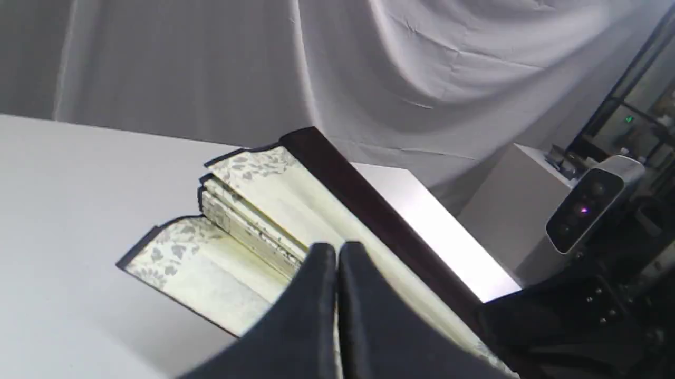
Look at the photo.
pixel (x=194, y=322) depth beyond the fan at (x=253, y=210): 7.7 centimetres
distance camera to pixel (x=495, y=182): 218.4 centimetres
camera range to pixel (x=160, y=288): 25.3 centimetres
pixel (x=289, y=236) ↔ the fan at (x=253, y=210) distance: 2.7 centimetres
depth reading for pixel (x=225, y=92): 128.7 centimetres
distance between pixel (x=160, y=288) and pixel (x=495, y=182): 210.6 centimetres
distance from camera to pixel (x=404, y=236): 30.1 centimetres
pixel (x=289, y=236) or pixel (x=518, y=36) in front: Pixel (x=289, y=236)
